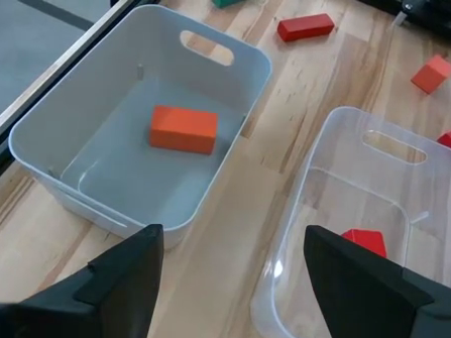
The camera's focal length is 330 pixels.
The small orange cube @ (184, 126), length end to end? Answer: 0.061 meters
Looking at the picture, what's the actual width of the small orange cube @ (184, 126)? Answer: 0.039 meters
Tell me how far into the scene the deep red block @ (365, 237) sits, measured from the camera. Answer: 0.280 meters
